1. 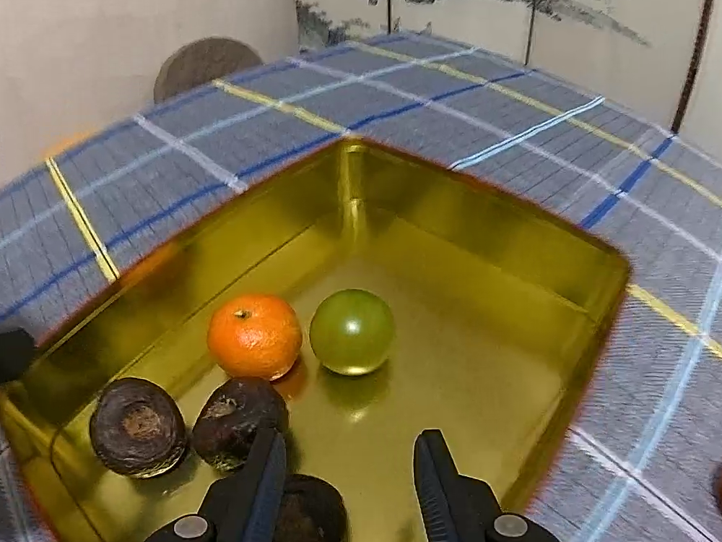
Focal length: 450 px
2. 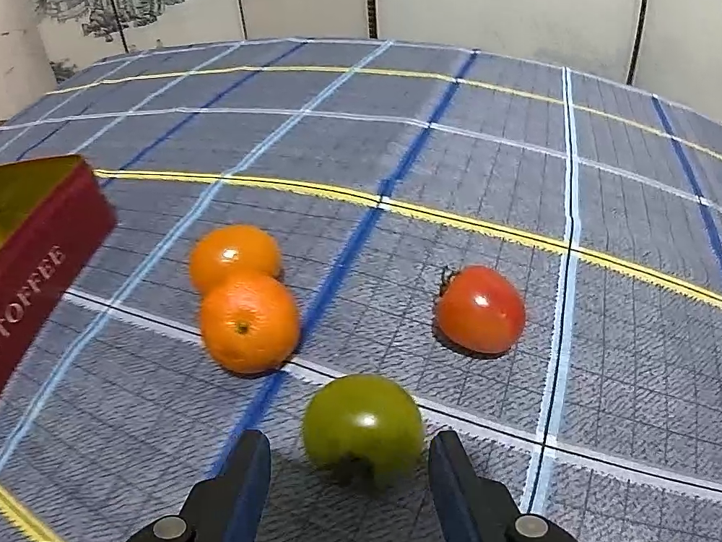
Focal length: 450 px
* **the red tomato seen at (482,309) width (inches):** 1.3
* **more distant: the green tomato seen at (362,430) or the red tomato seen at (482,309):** red tomato
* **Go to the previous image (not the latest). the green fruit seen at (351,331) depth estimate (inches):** 7.0
